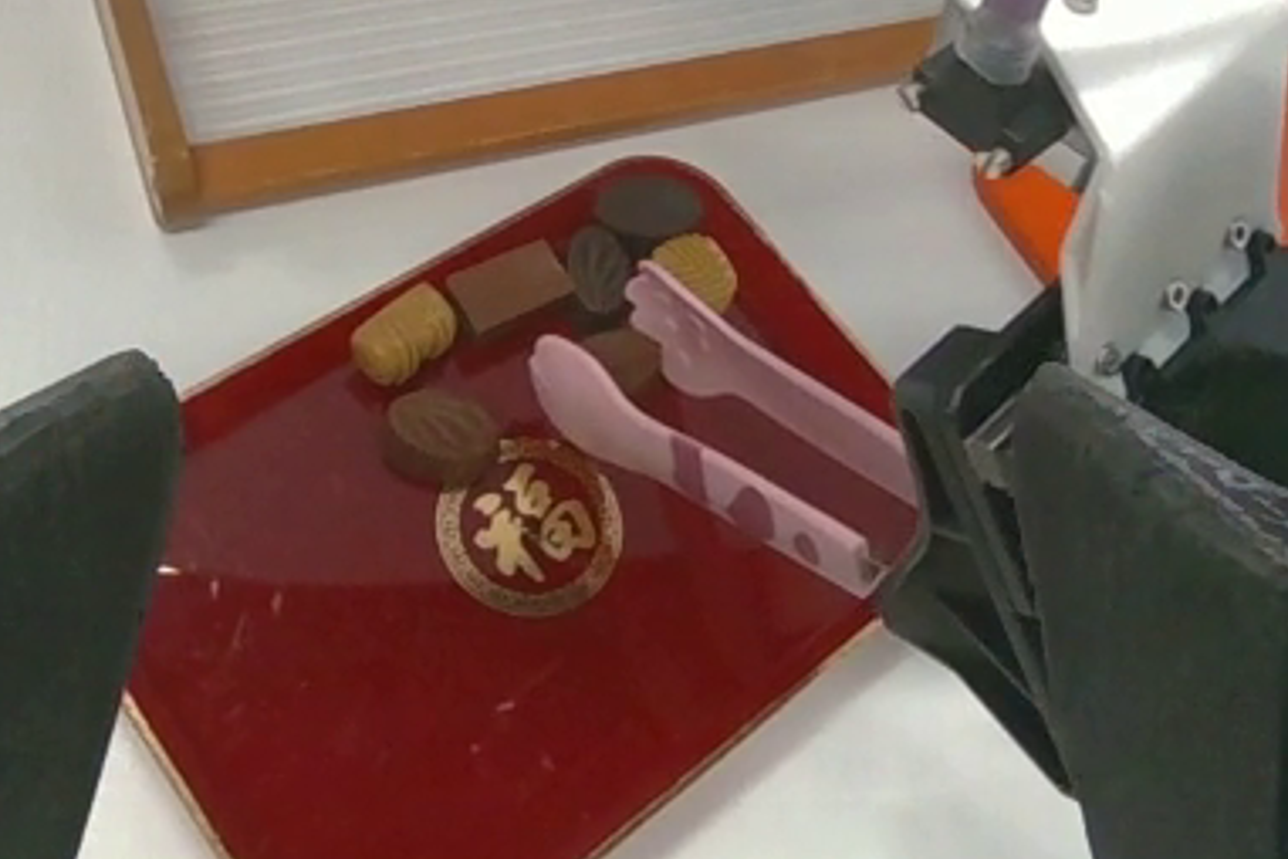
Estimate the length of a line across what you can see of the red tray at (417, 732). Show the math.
Actual size ≈ 16.9 cm
Edges: (304, 336), (681, 784)
Size in pixels = √((681 - 304)² + (784 - 336)²) = 586 px
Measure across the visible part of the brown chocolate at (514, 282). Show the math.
Actual size ≈ 3.6 cm
Edges: (460, 310), (560, 260)
Size in pixels = √((560 - 460)² + (310 - 260)²) = 112 px
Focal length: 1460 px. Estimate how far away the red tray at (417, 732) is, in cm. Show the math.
Depth = focal length · actual size / size in pixels = 1460 · 16.9 / 586 = 42.1 cm
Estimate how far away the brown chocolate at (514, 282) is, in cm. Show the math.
Depth = focal length · actual size / size in pixels = 1460 · 3.6 / 112 = 46.9 cm
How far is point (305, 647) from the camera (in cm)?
39.6
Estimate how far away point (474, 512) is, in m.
0.428
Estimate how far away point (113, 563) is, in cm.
13.2
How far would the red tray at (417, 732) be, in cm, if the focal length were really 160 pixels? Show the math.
Depth = focal length · actual size / size in pixels = 160 · 16.9 / 586 = 4.6 cm
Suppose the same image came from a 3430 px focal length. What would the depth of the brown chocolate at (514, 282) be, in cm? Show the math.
Depth = focal length · actual size / size in pixels = 3430 · 3.6 / 112 = 110.2 cm
